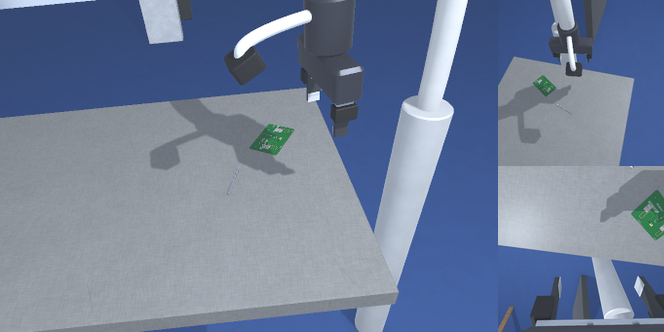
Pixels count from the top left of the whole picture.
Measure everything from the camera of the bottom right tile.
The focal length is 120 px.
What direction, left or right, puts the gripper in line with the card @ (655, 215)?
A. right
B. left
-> A. right
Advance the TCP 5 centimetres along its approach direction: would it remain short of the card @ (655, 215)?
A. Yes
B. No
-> A. Yes
